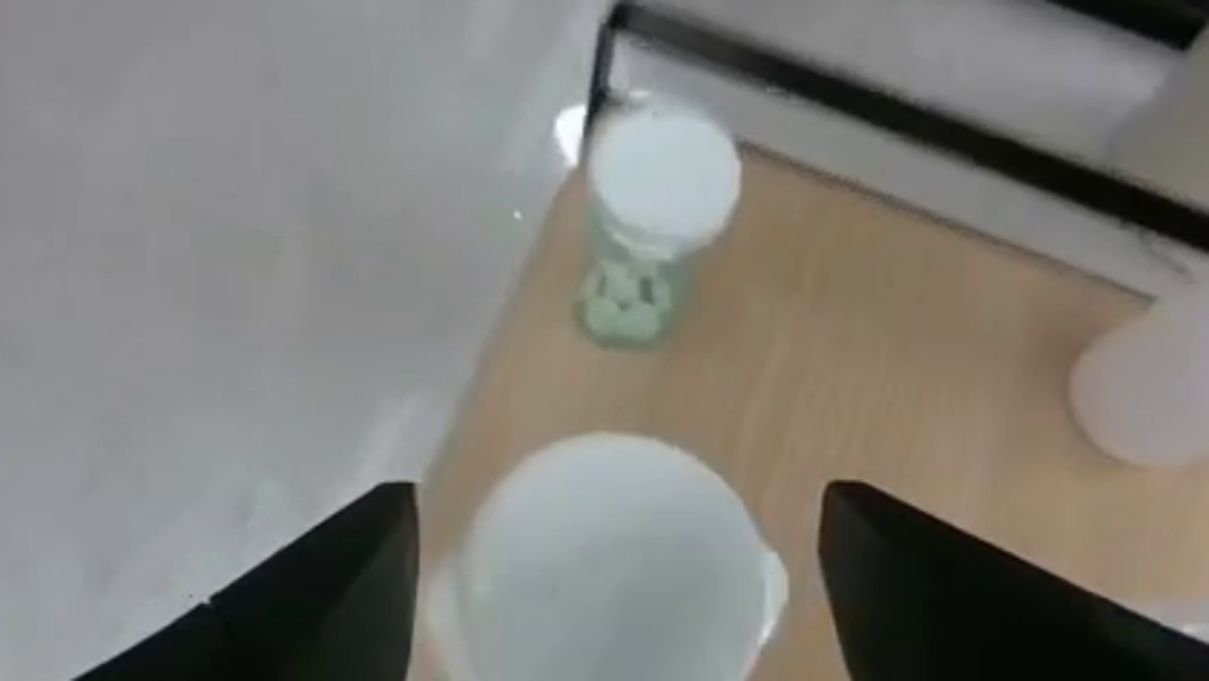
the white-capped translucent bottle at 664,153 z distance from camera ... 0.16 metres
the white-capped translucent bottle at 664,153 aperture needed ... 0.02 metres
